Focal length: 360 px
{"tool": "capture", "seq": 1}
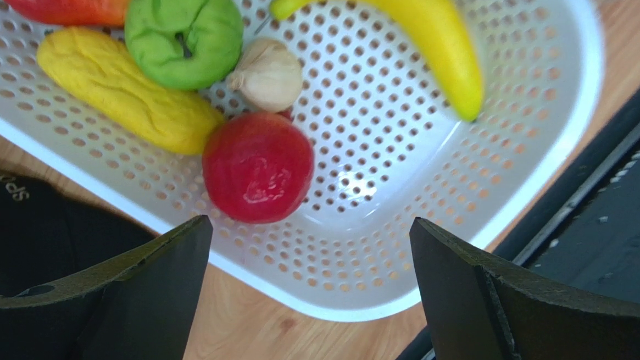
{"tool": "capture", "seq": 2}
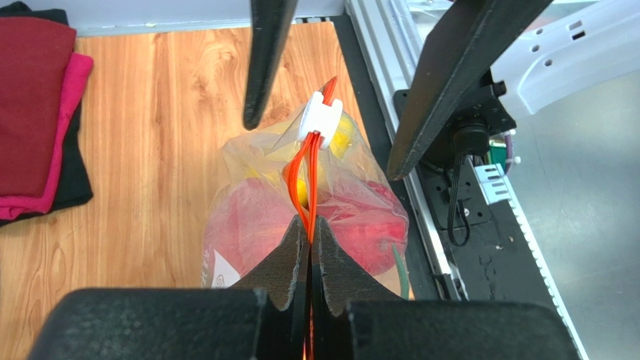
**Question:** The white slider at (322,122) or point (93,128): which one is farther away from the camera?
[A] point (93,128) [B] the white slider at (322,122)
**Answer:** A

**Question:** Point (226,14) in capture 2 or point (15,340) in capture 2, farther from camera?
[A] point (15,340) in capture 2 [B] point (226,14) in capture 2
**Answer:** B

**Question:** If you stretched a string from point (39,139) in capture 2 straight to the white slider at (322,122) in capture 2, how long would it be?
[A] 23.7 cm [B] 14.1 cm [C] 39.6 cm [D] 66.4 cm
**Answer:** C

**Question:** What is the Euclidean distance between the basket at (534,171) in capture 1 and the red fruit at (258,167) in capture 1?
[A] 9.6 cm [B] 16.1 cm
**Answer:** B

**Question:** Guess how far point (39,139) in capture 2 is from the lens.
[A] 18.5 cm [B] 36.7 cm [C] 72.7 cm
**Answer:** B

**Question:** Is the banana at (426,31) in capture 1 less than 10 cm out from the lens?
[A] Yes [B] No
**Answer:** B

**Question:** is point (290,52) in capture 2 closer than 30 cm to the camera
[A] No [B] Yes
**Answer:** A

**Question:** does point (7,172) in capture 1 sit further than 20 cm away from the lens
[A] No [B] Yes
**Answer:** B

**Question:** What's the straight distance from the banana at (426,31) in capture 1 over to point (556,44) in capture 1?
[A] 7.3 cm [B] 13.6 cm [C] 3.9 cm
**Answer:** A

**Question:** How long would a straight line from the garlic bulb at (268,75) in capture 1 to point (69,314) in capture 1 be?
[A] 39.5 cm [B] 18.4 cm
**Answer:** B

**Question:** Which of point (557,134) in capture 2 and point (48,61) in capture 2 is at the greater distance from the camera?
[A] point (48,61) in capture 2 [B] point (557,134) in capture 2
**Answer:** B

